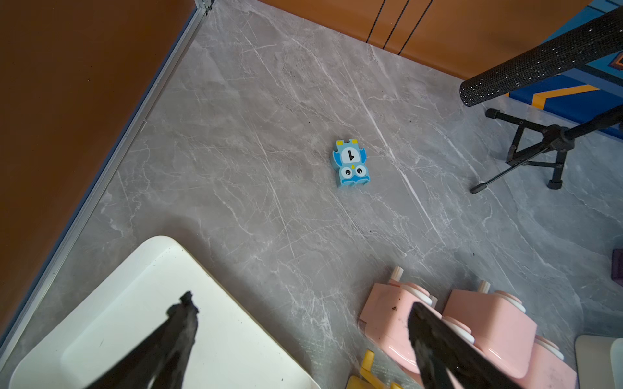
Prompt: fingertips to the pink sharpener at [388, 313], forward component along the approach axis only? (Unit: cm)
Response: Looks like 9.3 centimetres.

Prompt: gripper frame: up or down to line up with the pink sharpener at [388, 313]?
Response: It's down in the gripper's frame.

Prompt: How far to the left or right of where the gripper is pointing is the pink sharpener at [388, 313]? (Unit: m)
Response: Approximately 0.090 metres right.

